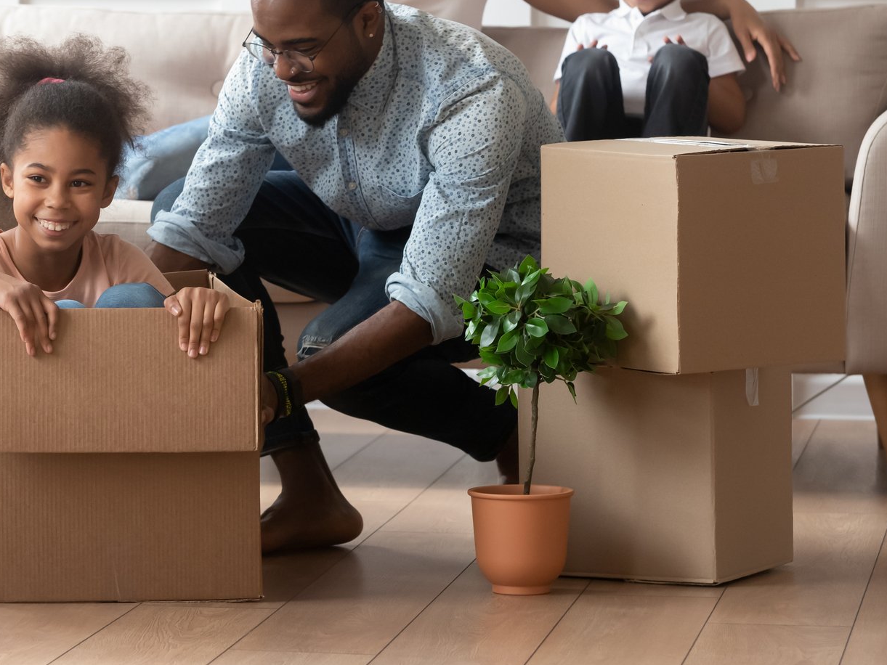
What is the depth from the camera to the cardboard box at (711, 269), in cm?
374.8
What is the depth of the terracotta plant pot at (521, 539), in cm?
380.9
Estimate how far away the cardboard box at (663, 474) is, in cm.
389.1
